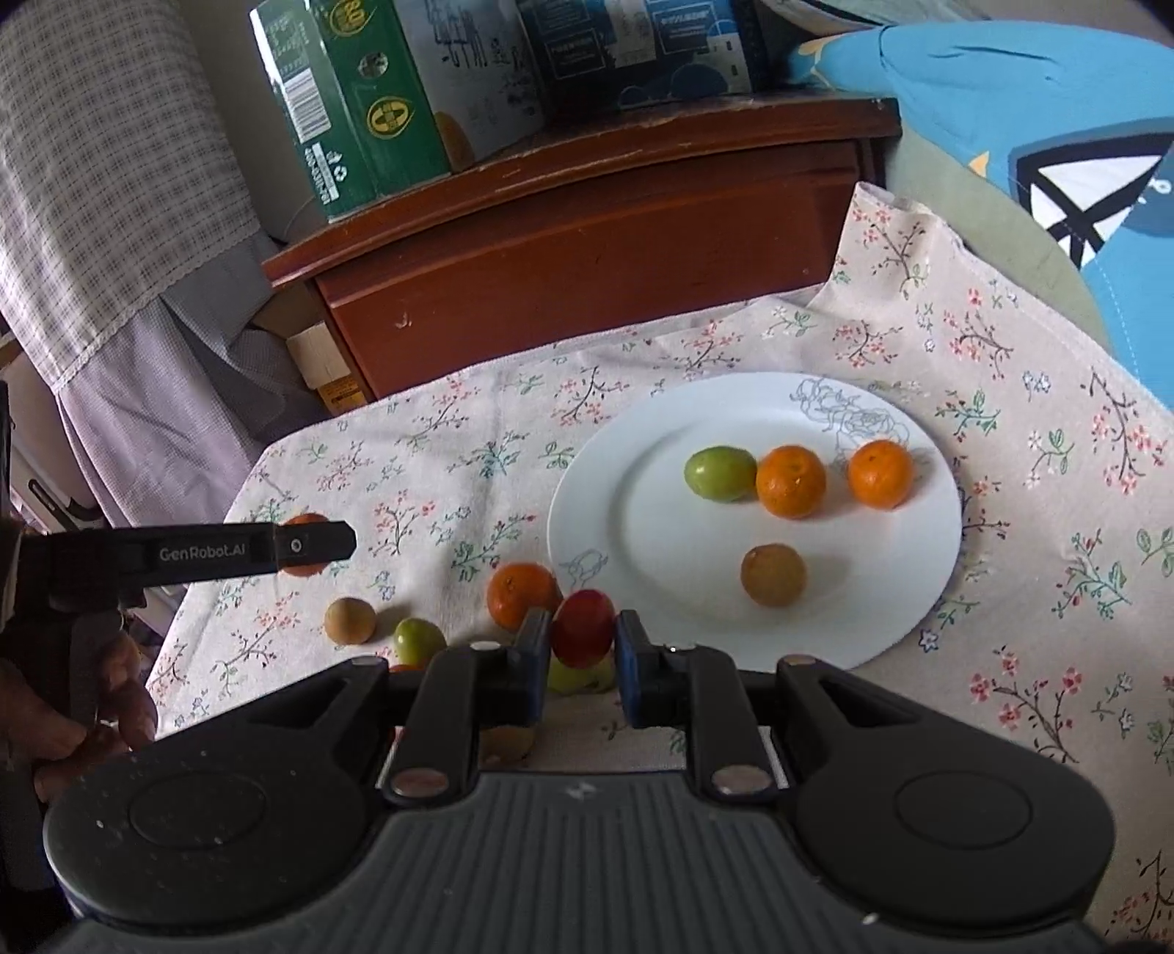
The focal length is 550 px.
[request] Sliding the camera sideways to get the floral cloth at pixel (x=1025, y=422) out of the shot quickest, which way should it move, right or left?
[reply] left
[request] With two side-by-side cameras at this spot, which would have the bigger pixel offset between views: the green fruit at pixel (x=715, y=472) or the red cherry tomato at pixel (x=585, y=621)?
[reply] the red cherry tomato
